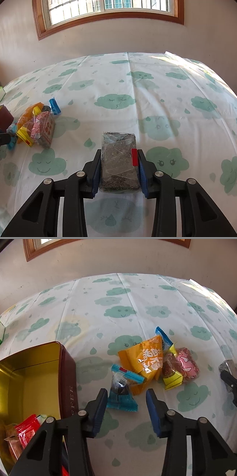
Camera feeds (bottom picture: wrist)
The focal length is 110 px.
[request] Tell which is farther away: the point at (106, 402) or the point at (52, 389).
[reply] point at (52, 389)
[request] What's the camera's distance to the orange packet @ (146, 357) in centimeters? Leave out the unit.
[reply] 13.5
[request] What's the distance to the blue-wrapped candy @ (121, 394) from the camera position in centimeters? Leave out the unit.
[reply] 12.4
[request] From the camera's point of view, which is nearer: the point at (126, 389) or the point at (111, 347)?
[reply] point at (126, 389)
